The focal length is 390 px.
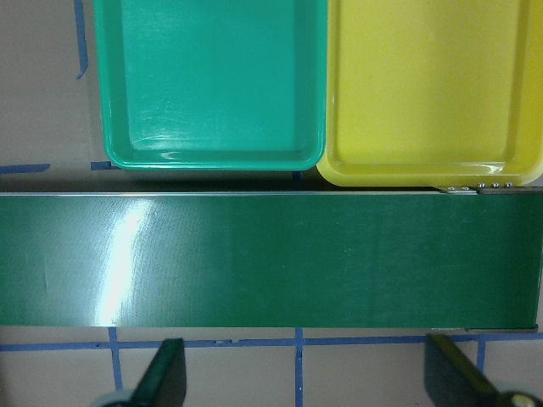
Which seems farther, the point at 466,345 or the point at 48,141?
the point at 466,345

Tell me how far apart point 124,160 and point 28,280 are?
0.168 metres

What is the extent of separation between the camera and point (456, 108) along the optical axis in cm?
45.5

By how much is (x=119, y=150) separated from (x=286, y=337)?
0.312 metres

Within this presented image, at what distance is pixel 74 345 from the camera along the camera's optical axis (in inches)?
20.67

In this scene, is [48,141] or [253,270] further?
[48,141]

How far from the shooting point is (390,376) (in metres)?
0.523

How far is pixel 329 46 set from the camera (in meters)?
0.433

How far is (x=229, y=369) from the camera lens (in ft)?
1.728

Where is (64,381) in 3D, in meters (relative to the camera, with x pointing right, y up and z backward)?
(-0.286, -0.244, -0.537)

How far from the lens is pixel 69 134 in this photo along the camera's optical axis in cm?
47.1

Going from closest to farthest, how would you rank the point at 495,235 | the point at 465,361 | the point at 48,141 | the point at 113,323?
the point at 465,361 → the point at 495,235 → the point at 113,323 → the point at 48,141

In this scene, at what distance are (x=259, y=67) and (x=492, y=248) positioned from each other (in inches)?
12.64

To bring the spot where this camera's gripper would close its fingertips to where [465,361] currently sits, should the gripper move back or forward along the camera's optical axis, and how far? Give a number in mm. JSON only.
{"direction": "back", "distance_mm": 38}

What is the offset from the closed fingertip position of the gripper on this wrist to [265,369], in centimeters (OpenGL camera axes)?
(-2.3, -16.3, -36.5)

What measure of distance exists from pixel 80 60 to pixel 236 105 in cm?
18.8

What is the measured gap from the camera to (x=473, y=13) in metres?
0.435

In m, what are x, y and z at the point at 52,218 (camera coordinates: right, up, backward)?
(-0.237, -0.016, -0.422)

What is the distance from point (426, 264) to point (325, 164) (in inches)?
6.01

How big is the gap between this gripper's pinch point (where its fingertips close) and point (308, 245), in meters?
0.262

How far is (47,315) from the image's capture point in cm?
44.2

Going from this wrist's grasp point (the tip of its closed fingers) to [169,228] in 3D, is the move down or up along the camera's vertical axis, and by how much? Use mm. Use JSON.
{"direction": "up", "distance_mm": 31}

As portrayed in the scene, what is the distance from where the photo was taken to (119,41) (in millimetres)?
445

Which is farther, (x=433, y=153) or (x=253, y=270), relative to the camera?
(x=433, y=153)

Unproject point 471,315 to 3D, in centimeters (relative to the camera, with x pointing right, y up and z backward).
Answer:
(21.5, -12.1, -42.8)

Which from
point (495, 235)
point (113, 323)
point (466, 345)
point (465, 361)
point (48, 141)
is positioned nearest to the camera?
point (465, 361)

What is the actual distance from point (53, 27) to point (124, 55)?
8.8cm
